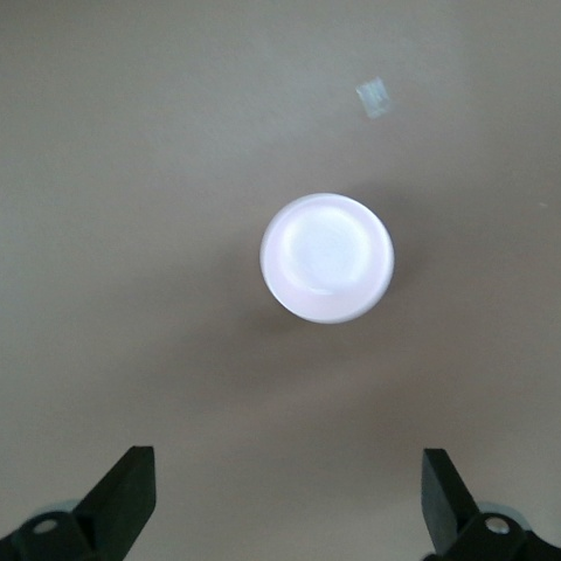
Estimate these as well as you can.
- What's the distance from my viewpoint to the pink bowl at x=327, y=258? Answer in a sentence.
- The pink bowl at x=327, y=258 sits 18.1in from the camera.
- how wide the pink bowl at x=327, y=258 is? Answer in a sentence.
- The span of the pink bowl at x=327, y=258 from edge to edge is 5.1in.
